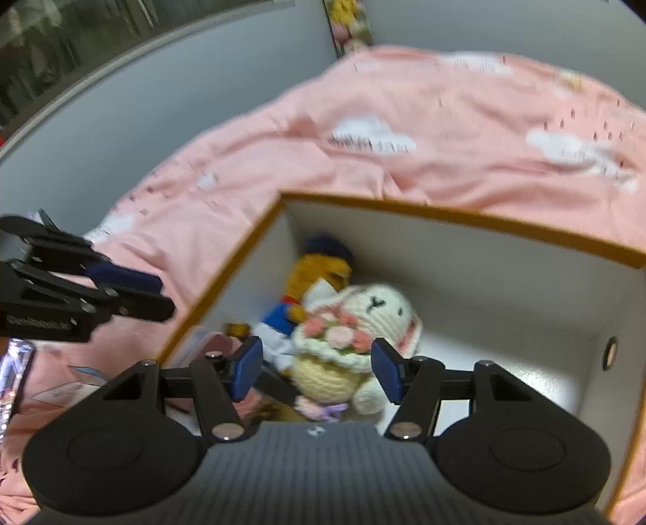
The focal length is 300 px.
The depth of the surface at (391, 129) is 426 millimeters.
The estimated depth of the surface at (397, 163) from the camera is 381 millimeters.
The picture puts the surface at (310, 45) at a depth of 1568 millimeters.
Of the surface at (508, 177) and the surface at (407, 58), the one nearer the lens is the surface at (508, 177).
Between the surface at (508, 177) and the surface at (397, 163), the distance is 151 millimeters.
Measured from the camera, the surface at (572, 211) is 260 millimeters away.
